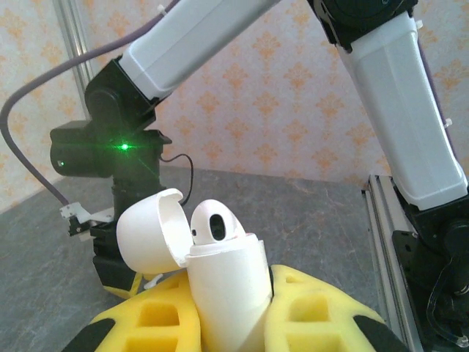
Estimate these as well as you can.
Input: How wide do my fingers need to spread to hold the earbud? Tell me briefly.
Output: About 0.011 meters.
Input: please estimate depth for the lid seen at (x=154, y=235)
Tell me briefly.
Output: Its depth is about 0.069 meters.
